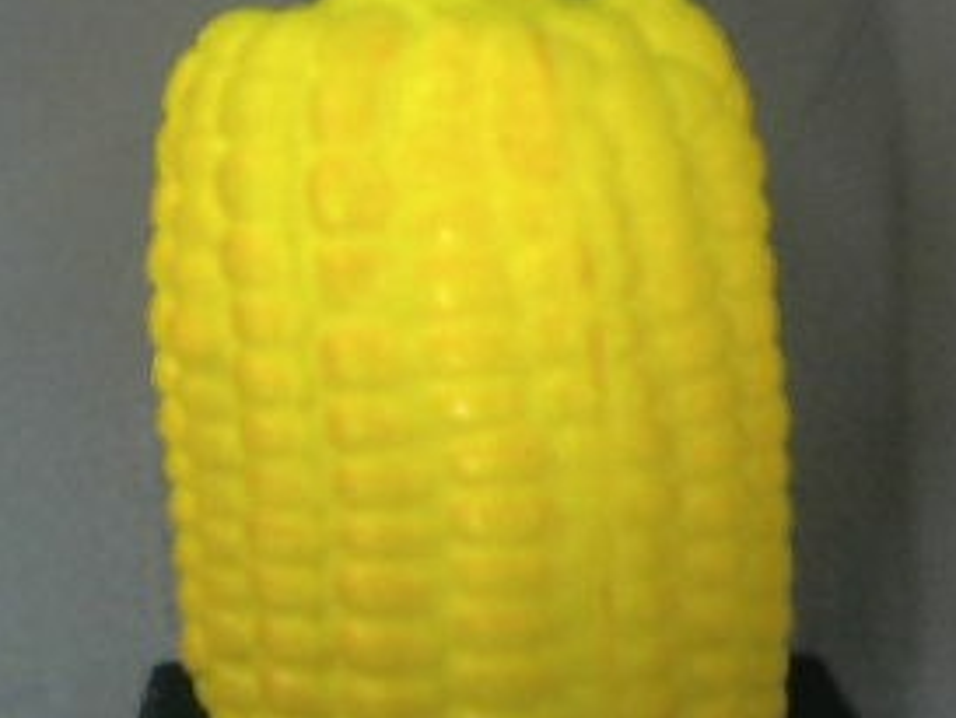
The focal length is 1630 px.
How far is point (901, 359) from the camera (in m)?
0.161
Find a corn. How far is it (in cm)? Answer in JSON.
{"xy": [470, 373], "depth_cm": 12.1}
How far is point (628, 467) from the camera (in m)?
0.122
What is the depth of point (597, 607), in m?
0.122
